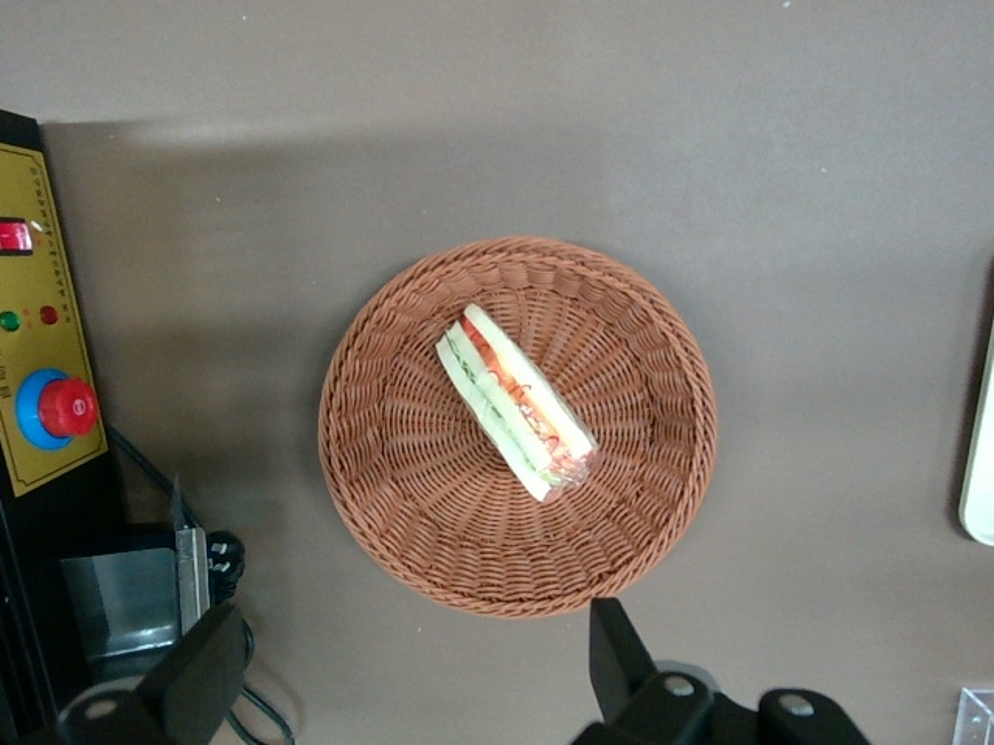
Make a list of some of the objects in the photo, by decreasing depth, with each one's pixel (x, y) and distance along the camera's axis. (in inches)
brown wicker basket: [407, 467]; 19.4 in
black yellow control box: [61, 495]; 16.8 in
wrapped sandwich: [538, 436]; 14.9 in

